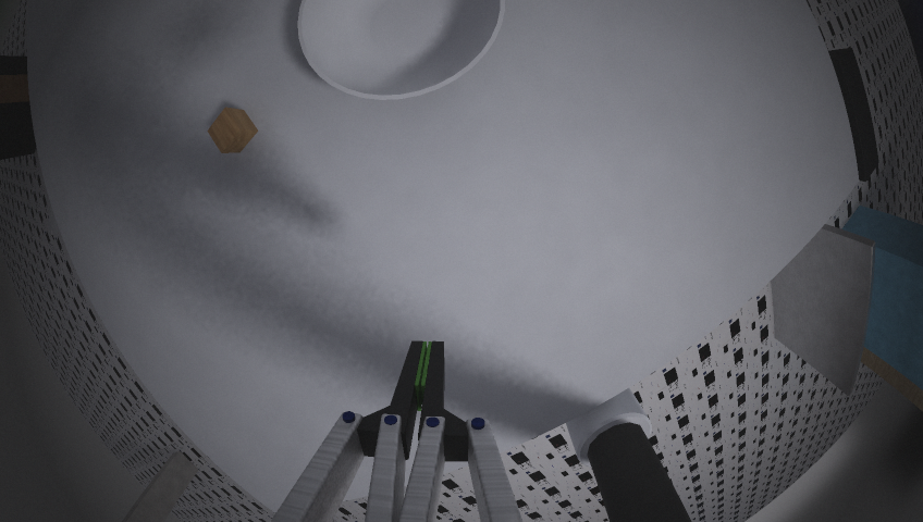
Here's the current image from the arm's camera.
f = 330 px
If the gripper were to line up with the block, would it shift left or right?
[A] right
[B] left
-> [B] left
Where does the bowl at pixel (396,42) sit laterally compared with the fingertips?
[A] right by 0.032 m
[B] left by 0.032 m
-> [B] left by 0.032 m
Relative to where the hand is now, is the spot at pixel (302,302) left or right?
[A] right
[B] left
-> [B] left
